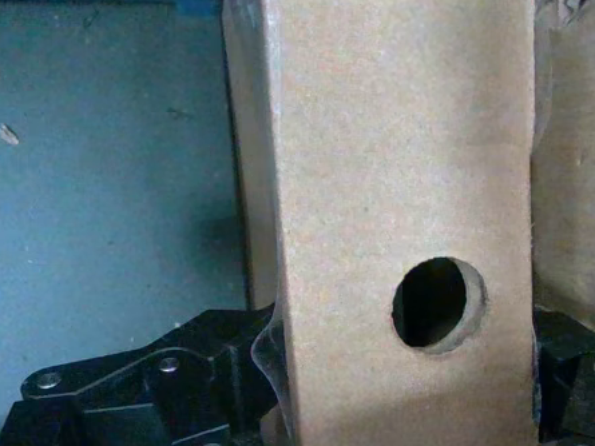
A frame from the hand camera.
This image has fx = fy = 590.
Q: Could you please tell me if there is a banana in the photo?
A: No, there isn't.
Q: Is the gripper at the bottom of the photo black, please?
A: Yes, the gripper is black.
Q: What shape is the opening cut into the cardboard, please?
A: Round
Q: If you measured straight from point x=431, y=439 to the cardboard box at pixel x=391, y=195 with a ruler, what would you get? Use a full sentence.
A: The Euclidean distance from point x=431, y=439 to the cardboard box at pixel x=391, y=195 measures 5.0 cm.
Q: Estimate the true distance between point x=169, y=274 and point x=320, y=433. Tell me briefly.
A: Going straight from point x=169, y=274 to point x=320, y=433 covers 17.0 cm.
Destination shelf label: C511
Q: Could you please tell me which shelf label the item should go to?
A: The item should go to shelf C511.
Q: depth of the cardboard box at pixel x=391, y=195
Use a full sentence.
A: The cardboard box at pixel x=391, y=195 has a depth from the camera of 11.1 cm.
